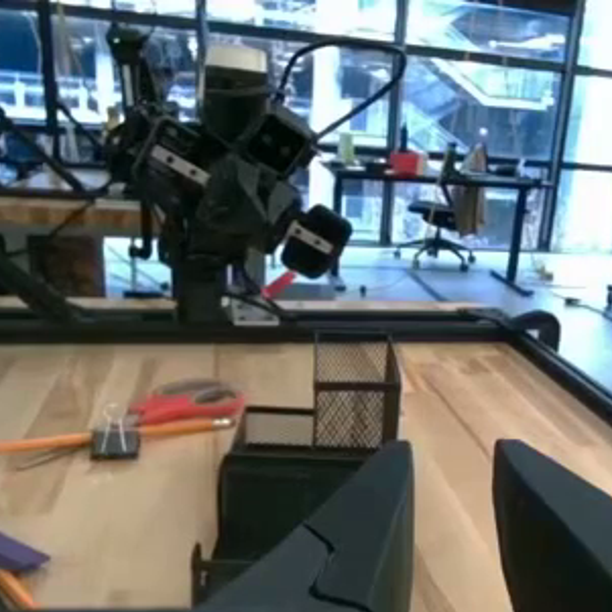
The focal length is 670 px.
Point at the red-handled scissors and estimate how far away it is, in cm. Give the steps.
Location: (200, 397)
Endpoints: (130, 407), (241, 395)
Apparent size = sqrt((241 - 130)^2 + (407 - 395)^2) = 112 px
Physical size: about 9.5 cm
Distance from the camera = focal length * physical size / apparent size = 670 * 9.5 / 112 = 56.8 cm
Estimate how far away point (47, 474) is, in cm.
45.3
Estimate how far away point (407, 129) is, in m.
4.40
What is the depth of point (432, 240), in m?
4.54
